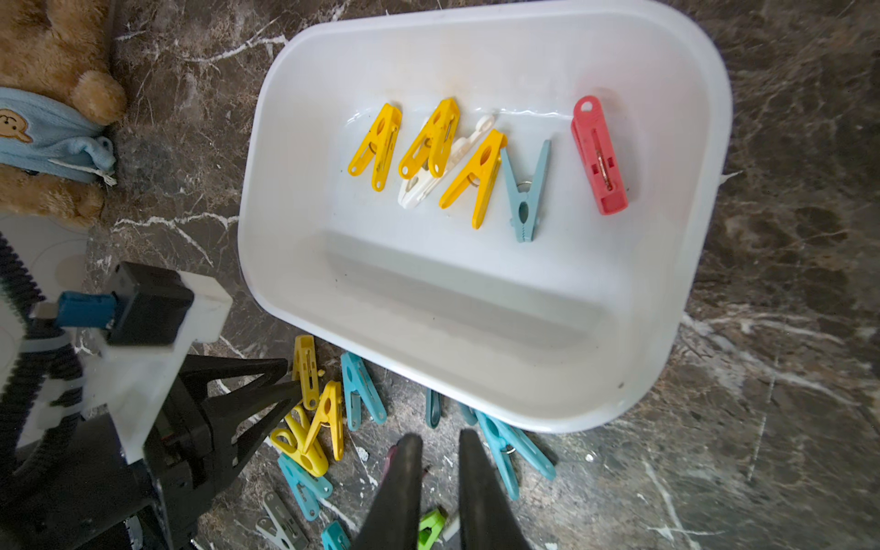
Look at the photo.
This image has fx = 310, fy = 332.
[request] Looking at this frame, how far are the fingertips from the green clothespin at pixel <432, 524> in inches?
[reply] 6.3 inches
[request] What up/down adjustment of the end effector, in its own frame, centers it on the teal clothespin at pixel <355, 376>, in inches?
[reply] down 3.2 inches
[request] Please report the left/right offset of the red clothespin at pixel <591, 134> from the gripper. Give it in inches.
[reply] right 3.0 inches
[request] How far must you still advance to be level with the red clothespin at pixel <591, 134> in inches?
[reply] 4.2 inches
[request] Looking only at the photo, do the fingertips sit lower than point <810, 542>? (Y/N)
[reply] N
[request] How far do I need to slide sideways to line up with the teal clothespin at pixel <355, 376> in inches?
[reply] left 2.5 inches
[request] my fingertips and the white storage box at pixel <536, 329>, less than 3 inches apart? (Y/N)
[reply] N
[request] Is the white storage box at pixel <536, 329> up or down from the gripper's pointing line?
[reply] down
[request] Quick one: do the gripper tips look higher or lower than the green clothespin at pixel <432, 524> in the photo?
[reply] higher
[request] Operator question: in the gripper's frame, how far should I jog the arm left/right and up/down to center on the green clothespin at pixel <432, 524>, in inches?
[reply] left 0.2 inches, then down 5.9 inches
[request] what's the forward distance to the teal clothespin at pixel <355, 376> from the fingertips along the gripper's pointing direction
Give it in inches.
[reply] 4.4 inches
